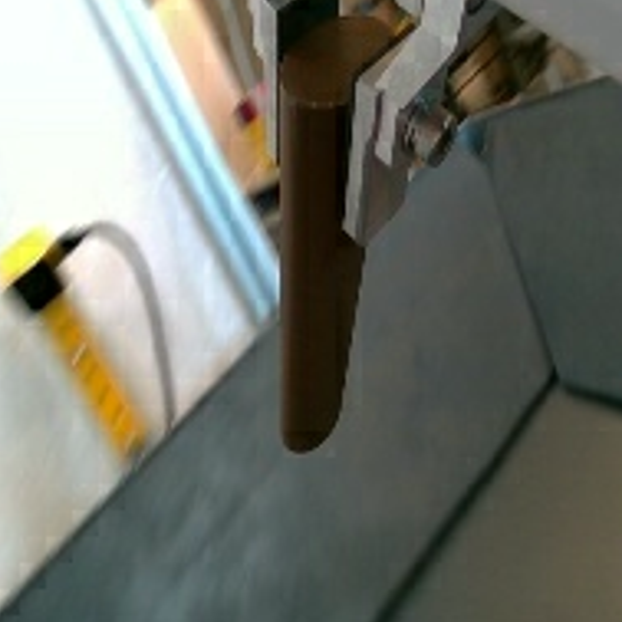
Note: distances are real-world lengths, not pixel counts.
Distance between the spot at pixel 485,199 and the spot at pixel 376,587 please
320 mm.
Is the spot at pixel 357,44 at less than 70 mm from the camera?
No.
What distance separates the spot at pixel 146,501 from the camera?
440 mm.
Compute the norm of the vector from the spot at pixel 212,195 to the spot at pixel 334,245.
405 mm.
what is distance of the spot at pixel 366,561 to the camera
414 mm.
Report the depth value at the spot at pixel 212,195.
529 mm.
Estimate the distance between the camera and the spot at pixel 485,199.
551 mm.
